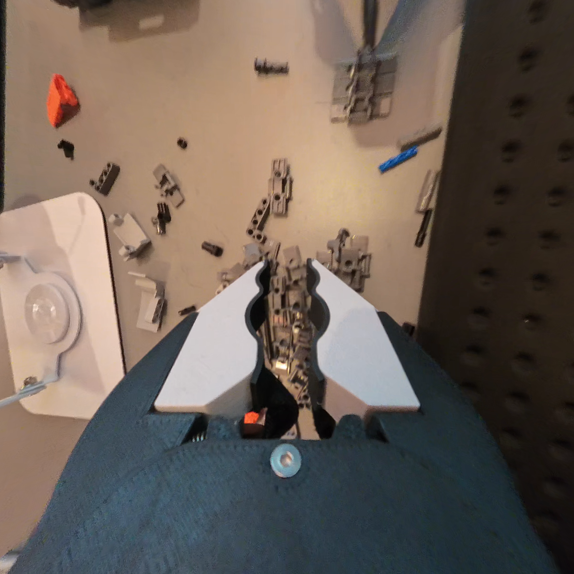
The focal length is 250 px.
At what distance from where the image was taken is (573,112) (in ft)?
0.396

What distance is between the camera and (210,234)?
0.682ft

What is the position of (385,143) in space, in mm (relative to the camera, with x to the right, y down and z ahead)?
(65, -96, 165)

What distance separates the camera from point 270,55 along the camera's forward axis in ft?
0.597

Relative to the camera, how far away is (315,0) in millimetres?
170

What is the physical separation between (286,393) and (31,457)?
1.133 feet

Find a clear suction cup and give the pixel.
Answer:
[51,310]

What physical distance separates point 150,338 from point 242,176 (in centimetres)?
16.9

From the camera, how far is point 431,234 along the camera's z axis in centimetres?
15.7

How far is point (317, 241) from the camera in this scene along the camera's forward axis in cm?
18.3

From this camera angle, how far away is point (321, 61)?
0.172 meters

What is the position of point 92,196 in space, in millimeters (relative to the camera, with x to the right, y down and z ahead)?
(-189, -88, 242)

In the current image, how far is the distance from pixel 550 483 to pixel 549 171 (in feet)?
0.547

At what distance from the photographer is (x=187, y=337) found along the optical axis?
83 millimetres

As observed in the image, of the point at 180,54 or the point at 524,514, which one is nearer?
the point at 524,514

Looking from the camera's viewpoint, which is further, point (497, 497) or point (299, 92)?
point (299, 92)

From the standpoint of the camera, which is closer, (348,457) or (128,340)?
(348,457)

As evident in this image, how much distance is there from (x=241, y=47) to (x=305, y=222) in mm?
141
